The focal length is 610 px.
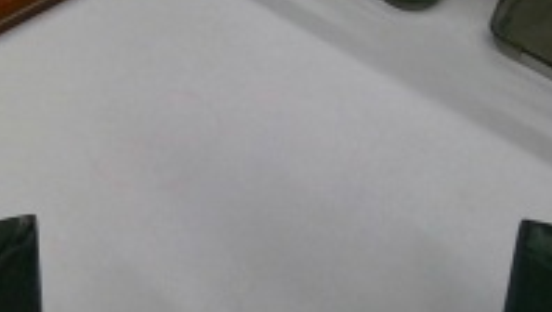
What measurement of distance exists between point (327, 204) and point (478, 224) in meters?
0.036

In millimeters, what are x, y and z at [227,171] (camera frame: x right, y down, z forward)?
(-13, 4, 163)

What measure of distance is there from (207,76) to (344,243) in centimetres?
7.2

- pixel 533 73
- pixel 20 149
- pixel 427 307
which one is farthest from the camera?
pixel 533 73

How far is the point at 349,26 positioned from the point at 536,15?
0.178ft

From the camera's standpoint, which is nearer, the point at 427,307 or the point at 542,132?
the point at 427,307

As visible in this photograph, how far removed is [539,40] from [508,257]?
7.4cm

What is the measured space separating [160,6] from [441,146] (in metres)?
0.108

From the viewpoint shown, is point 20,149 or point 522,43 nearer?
point 20,149

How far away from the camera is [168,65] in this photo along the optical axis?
193 mm

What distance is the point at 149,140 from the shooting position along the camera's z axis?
0.171 m

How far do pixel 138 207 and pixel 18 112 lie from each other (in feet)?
0.180

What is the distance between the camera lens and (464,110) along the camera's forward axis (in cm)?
18.0

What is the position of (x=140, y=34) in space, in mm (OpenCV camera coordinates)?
(-46, -40, 203)

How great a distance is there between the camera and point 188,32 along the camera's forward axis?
204 mm

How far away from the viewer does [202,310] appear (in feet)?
0.443

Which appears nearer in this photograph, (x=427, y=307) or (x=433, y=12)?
(x=427, y=307)

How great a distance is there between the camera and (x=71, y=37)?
0.202 meters

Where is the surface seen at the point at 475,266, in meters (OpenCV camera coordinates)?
(0.046, 0.026, 0.144)

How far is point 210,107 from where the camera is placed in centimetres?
18.0

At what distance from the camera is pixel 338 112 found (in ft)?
0.585

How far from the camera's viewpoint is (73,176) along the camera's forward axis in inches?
6.35

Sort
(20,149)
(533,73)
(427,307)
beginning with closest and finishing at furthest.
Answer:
(427,307) → (20,149) → (533,73)
